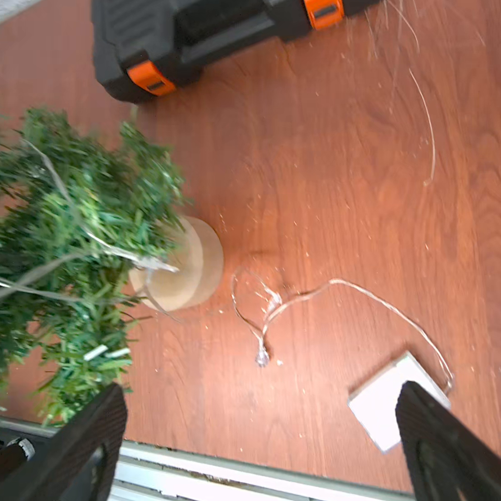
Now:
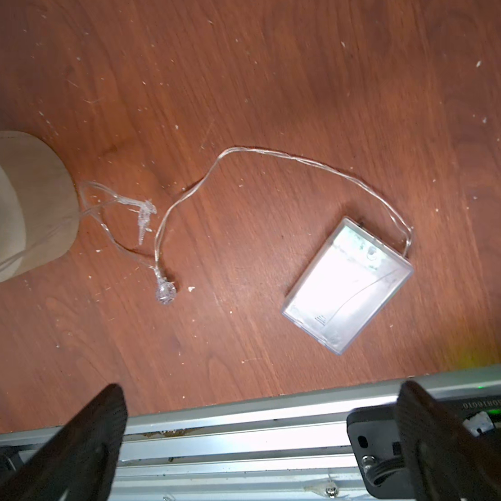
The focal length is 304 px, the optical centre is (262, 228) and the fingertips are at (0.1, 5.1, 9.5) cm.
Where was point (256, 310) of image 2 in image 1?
[324, 396]
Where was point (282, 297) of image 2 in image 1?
[347, 393]
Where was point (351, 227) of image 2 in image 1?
[410, 359]
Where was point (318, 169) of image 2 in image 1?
[395, 313]
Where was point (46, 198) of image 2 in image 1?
[211, 268]
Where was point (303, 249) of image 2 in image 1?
[371, 363]
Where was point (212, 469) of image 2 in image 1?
out of view
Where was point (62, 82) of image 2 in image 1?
[243, 204]
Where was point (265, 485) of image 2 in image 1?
out of view
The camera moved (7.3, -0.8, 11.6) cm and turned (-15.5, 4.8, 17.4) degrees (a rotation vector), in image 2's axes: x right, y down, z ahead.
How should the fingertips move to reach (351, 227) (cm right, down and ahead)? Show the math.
Same point in image 1: (410, 359)
Lens distortion: small
With the camera's turn undone = (410, 359) rotated by (15.5, -4.8, -17.4) degrees = (390, 227)
Parallax in x = 390 - 351 = 39 px
Pixels from centre = 390 - 262 = 128 px
Depth = (focal length * move right - pixels from centre * move ahead) / parallax = (304 * 7.3 - 128 * 11.6) / 39 = (2219.2 - 1484.8) / 39 = 734.4 / 39 = 18.8 cm
Right of the camera = (x - centre x) * depth / focal length = (351 - 262) * 18.8 / 304 = 5.5 cm
Down from the camera = (y - centre y) * depth / focal length = (227 - 228) * 18.8 / 304 = -0.1 cm
From the fingertips = (right, down, depth) - fingertips = (5.5, -0.1, 18.8) - (0.1, 5.1, 9.5) = (5.4, -5.2, 9.3) cm
Between the fingers? no
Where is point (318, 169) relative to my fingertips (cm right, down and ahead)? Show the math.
Same point in image 1: (395, 313)
Lens distortion: small
With the camera's turn undone = (395, 313) rotated by (15.5, -4.8, -17.4) degrees = (370, 191)
Parallax in x = 370 - 318 = 52 px
Pixels from centre = 370 - 262 = 108 px
Depth = (focal length * move right - pixels from centre * move ahead) / parallax = (304 * 7.3 - 108 * 11.6) / 52 = (2219.2 - 1252.8) / 52 = 966.4 / 52 = 18.6 cm
Right of the camera ~ 3.5 cm
Down from the camera ~ -3.4 cm
From the fingertips = (right, down, depth) - fingertips = (3.5, -3.4, 18.6) - (0.1, 5.1, 9.5) = (3.4, -8.5, 9.1) cm
Between the fingers? no
